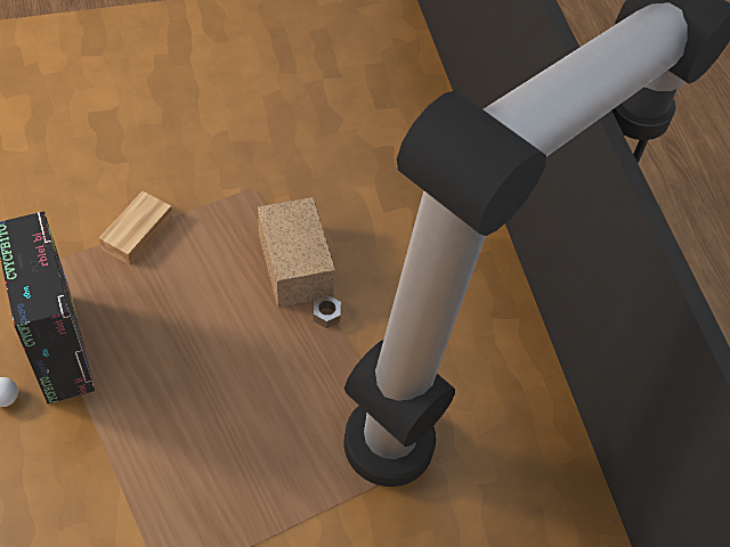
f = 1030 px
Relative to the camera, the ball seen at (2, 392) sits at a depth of 1.3 meters.
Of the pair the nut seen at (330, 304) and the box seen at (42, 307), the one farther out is the nut.
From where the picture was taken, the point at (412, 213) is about 1.6 meters away.
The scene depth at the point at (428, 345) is 1.1 meters.
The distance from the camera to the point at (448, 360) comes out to 1.5 meters.
